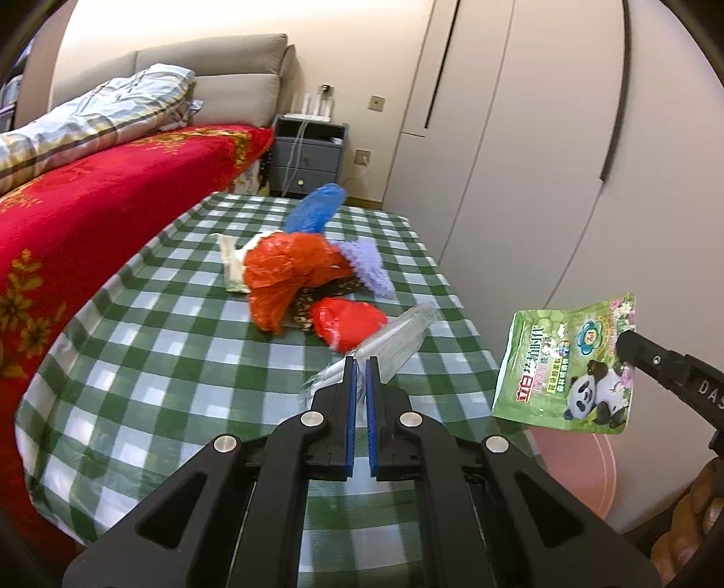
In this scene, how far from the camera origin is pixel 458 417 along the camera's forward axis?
0.23 meters

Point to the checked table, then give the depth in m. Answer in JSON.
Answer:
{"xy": [149, 344], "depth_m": 0.209}

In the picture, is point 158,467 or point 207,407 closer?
point 158,467

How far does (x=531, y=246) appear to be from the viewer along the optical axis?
1.582 feet

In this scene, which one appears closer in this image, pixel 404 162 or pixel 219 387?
pixel 219 387

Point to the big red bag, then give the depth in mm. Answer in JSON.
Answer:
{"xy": [290, 271], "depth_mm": 247}

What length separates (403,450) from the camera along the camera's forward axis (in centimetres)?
6.8

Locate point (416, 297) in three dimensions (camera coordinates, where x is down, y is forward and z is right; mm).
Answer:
(3, 384, 76)

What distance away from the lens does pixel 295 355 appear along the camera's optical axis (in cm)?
25.2

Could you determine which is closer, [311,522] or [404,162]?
[311,522]

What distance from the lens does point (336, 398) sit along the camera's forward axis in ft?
0.30

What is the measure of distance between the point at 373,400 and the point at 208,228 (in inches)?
17.92

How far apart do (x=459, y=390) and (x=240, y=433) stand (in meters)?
0.21

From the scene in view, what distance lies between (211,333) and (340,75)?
1549mm

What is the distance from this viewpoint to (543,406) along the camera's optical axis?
16.6 centimetres

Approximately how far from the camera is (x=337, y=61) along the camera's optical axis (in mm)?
1115

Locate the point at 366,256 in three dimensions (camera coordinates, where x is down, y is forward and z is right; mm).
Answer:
(-52, 365, 6)

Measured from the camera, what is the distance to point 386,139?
142.9 centimetres

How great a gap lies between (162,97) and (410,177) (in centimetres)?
114.2
